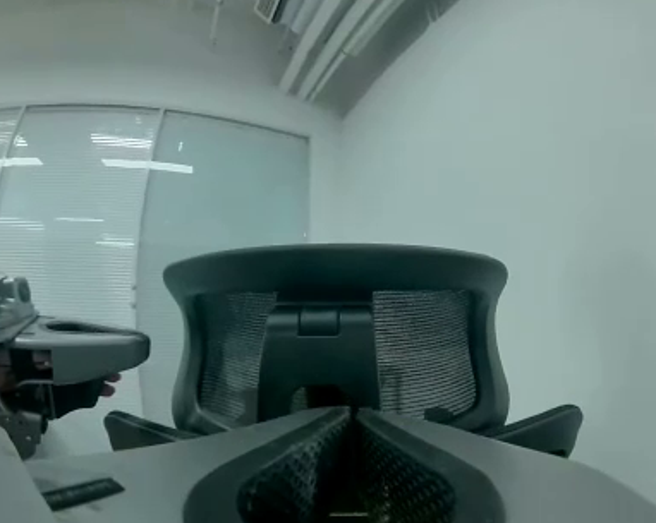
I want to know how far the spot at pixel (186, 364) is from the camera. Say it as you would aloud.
twenty-three centimetres

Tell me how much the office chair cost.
Can't tell from the photo

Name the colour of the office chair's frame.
Black or dark grey

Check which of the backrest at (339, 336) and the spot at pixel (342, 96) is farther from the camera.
the spot at pixel (342, 96)

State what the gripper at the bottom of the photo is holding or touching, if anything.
It doesn't appear to be holding anything.

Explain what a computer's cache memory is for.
It keeps frequently used data close to the processor so that it can be accessed faster.

